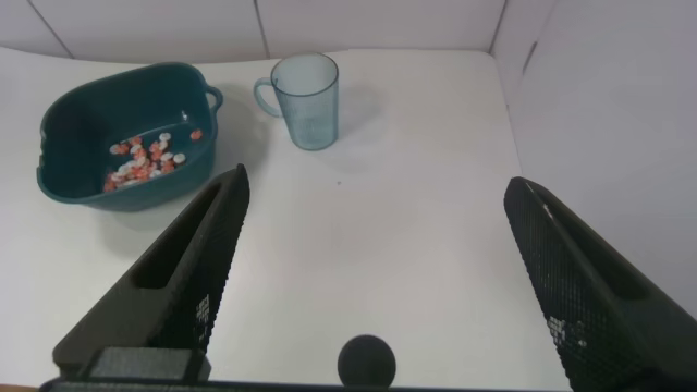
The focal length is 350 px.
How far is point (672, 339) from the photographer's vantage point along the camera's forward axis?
6.8cm

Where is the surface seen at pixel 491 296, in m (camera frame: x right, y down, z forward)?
(0.161, 0.107, 0.388)

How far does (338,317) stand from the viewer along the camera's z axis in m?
0.383

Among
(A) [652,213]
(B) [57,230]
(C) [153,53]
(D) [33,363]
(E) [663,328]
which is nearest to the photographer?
(E) [663,328]

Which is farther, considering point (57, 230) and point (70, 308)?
point (57, 230)

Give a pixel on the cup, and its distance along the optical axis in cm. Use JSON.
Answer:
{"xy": [307, 102], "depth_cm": 42.4}

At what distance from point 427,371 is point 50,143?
0.518m

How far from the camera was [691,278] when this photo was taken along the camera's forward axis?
0.230 m

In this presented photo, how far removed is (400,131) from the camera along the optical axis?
52.5cm

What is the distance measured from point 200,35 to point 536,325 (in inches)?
26.95

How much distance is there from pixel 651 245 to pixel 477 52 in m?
0.460

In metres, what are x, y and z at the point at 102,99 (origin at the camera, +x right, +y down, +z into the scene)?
(-0.344, -0.142, 0.496)

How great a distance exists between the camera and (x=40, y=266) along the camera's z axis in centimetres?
43.0

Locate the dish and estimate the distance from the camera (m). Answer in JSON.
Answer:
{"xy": [124, 133], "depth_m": 0.534}

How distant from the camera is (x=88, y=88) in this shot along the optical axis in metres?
0.482

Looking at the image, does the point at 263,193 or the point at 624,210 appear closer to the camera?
the point at 624,210

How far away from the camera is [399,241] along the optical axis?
429mm

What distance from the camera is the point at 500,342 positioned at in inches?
14.27

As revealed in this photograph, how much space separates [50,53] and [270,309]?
2.364 ft
